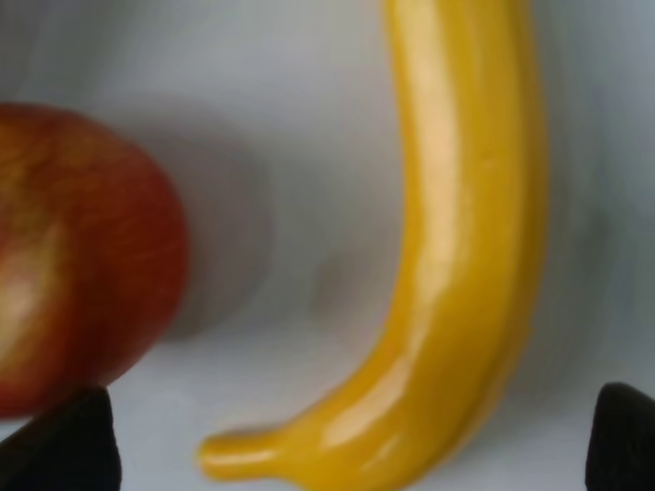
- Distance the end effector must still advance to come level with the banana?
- 3.0 cm
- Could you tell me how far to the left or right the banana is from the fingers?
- right by 2.3 cm
